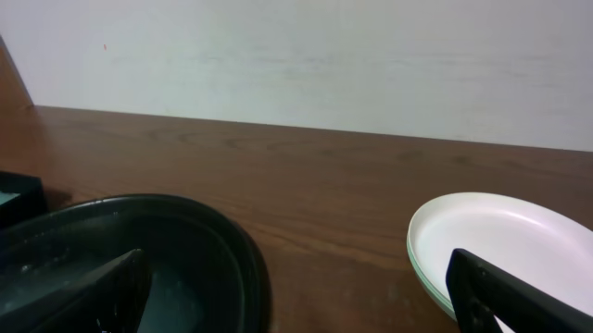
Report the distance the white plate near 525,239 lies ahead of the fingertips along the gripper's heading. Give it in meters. Approximately 0.18 m.
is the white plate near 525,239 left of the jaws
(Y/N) N.
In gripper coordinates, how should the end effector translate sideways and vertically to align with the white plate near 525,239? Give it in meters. Right 0.24 m and down 0.13 m.
